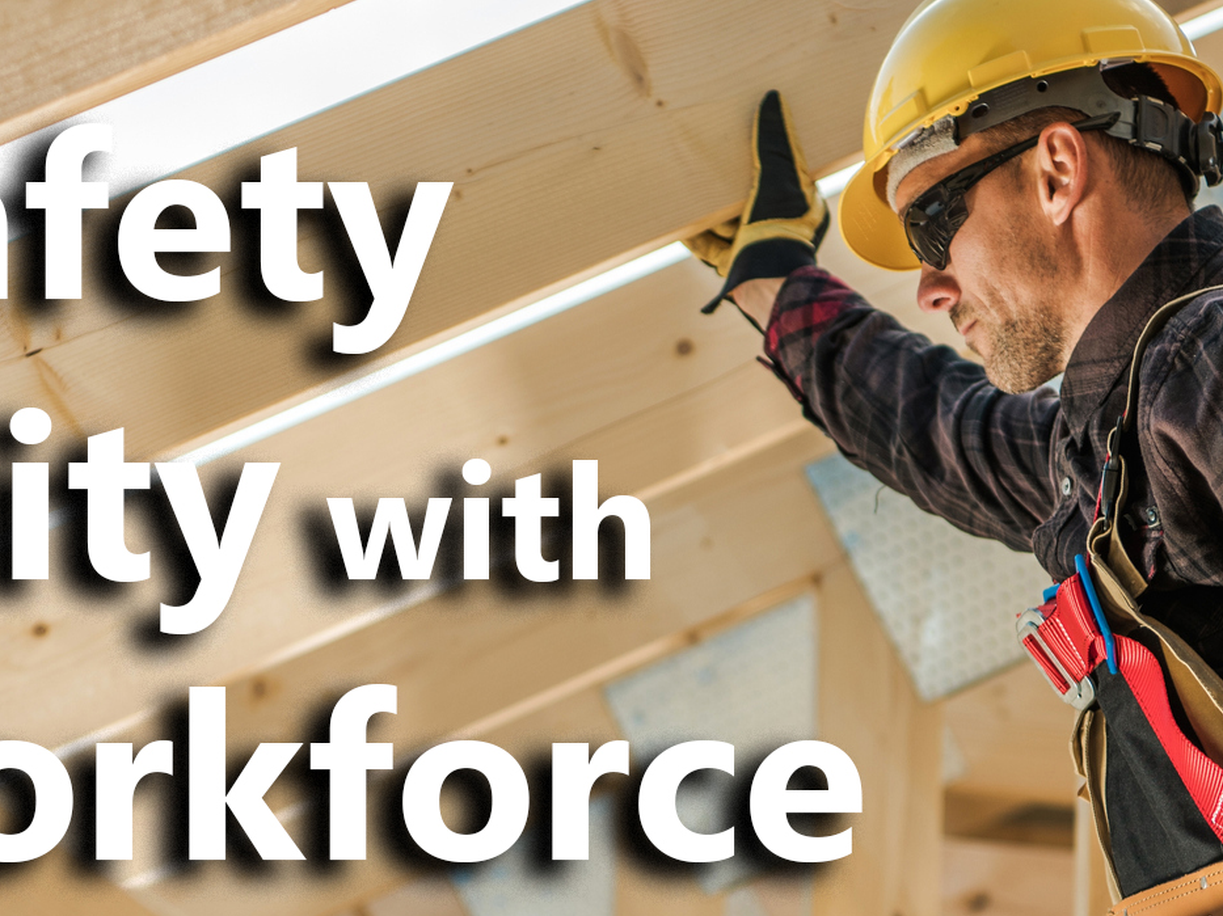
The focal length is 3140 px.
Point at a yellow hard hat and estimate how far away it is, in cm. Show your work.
Pixel: (1017, 76)
Endpoints: (864, 126), (1185, 37)
Apparent size = sqrt((1185 - 864)**2 + (126 - 37)**2) = 333 px
True size ~ 29.2 cm
Distance = focal length * true size / apparent size = 3140 * 29.2 / 333 = 275.3 cm
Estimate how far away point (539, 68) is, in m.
3.103
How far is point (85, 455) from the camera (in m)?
3.064
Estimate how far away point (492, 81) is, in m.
3.112
